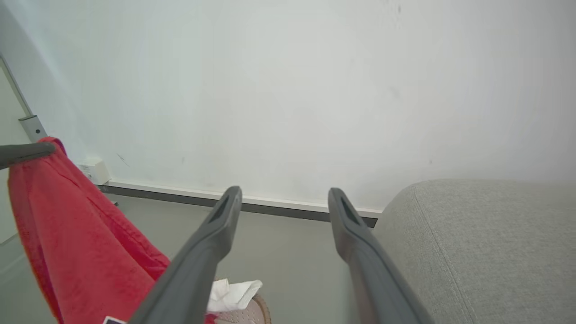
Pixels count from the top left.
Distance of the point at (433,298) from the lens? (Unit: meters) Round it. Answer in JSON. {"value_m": 0.23}
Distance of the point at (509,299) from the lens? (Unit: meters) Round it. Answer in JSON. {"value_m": 0.18}
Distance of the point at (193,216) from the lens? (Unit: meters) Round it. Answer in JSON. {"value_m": 0.80}
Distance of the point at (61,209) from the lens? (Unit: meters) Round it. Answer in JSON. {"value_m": 0.19}
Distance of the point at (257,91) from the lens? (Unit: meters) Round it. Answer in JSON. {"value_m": 0.58}
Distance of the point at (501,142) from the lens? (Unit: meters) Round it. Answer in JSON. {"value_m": 0.52}
